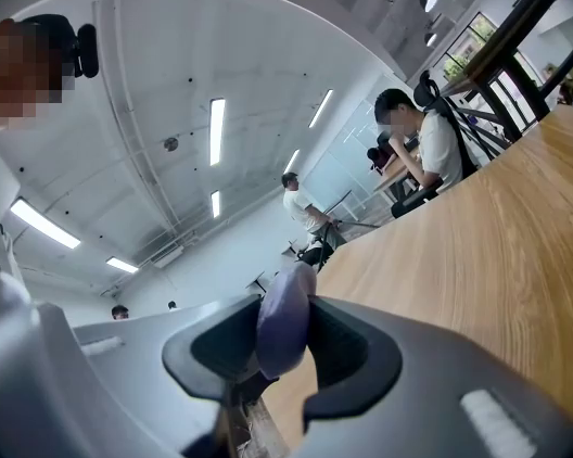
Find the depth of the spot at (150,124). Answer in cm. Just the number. 175.0
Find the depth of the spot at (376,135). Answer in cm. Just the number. 404.5
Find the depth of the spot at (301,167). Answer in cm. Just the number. 638.9
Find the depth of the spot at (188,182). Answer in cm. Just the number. 355.7
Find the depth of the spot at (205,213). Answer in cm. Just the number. 488.1
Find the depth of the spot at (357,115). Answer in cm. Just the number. 407.2
